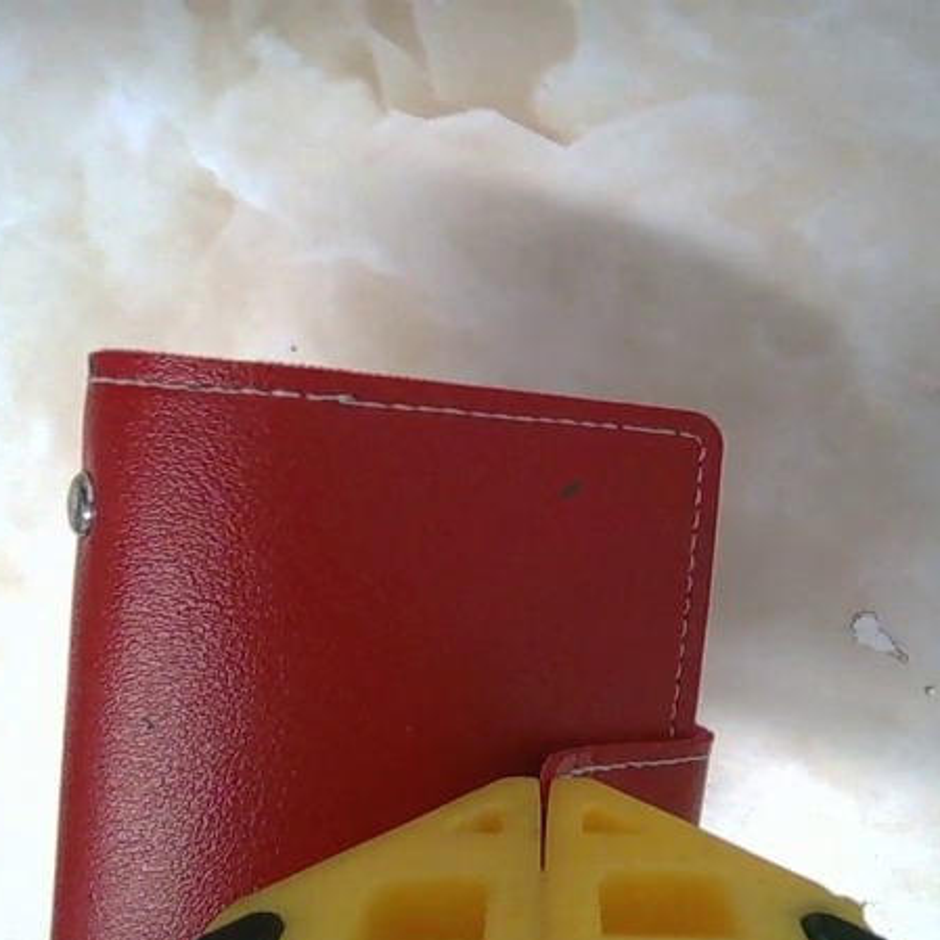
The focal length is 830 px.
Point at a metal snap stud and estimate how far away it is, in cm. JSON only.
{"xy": [82, 486], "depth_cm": 9.0}
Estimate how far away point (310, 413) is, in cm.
9.1
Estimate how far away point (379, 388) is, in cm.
9.3
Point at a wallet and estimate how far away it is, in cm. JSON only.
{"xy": [369, 597], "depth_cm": 9.4}
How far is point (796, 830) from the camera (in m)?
0.152
